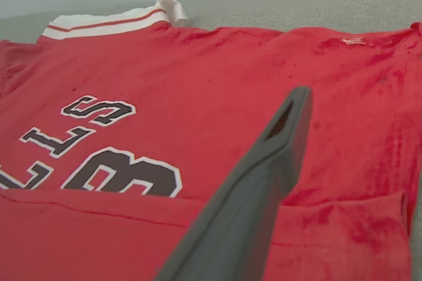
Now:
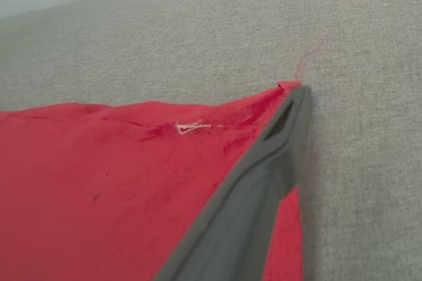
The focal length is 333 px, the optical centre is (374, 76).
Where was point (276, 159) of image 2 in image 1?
on the gripper
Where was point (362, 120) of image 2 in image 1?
out of view
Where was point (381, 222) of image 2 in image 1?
out of view
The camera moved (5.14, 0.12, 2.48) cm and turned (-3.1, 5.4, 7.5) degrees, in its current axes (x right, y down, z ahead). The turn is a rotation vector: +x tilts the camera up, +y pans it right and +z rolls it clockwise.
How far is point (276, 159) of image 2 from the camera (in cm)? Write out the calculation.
In image 1: it moves with the camera, so can't triangulate
Depth: about 7.8 cm
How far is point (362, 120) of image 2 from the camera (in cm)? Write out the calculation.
In image 1: out of view, so can't triangulate
Depth: about 17.5 cm
